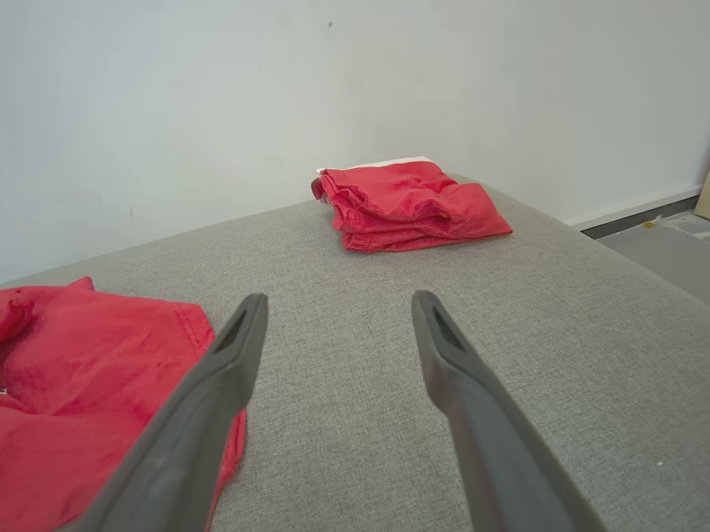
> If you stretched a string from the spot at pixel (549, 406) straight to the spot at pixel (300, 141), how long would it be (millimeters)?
524 millimeters
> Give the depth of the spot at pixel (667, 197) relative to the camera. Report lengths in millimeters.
905 millimeters
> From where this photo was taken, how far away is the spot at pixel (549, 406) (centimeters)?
19.7 centimeters
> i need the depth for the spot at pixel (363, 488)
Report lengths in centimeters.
17.4 centimeters
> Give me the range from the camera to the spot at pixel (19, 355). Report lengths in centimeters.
23.9 centimeters
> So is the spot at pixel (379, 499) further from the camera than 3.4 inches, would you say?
Yes
